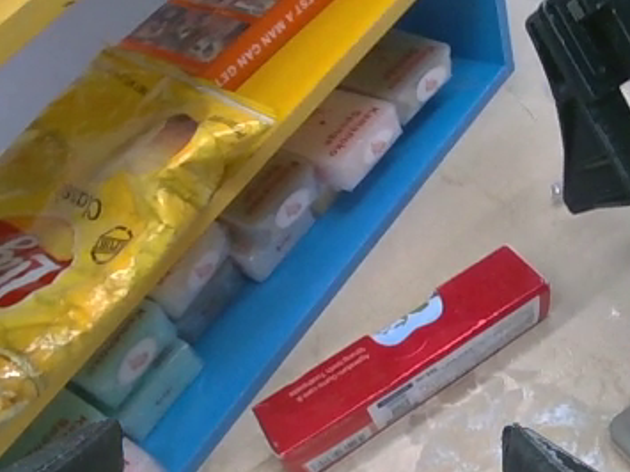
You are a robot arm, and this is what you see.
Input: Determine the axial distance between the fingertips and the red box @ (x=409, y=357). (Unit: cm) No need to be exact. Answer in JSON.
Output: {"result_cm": 17}
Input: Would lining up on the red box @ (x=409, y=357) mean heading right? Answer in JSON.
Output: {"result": true}
